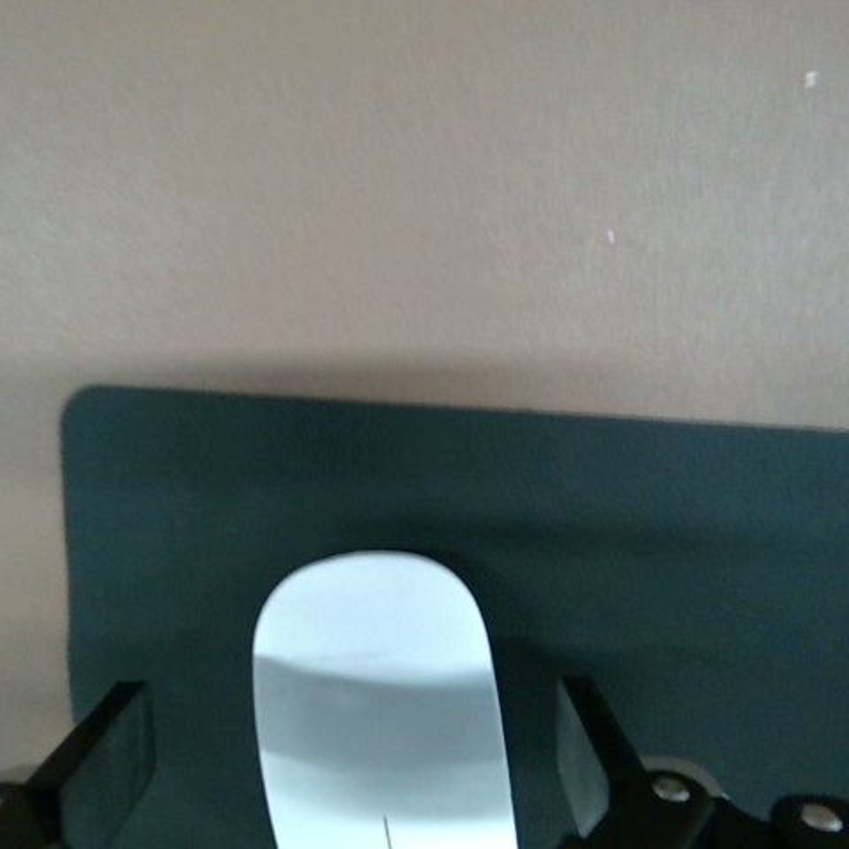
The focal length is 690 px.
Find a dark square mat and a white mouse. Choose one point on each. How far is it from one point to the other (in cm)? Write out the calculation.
Dark square mat: pixel (715, 533), depth ≈ 16.0 cm
White mouse: pixel (381, 710), depth ≈ 15.7 cm
Gap across the image ≈ 8.8 cm
Depth gap = 16.0 - 15.7 = 0.3 cm
Straight-line distance = √(gap across the image² + depth gap²) = √(8.8² + 0.3²) = 8.8 cm
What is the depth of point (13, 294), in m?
0.173
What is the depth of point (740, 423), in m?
0.155
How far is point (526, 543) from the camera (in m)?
0.166
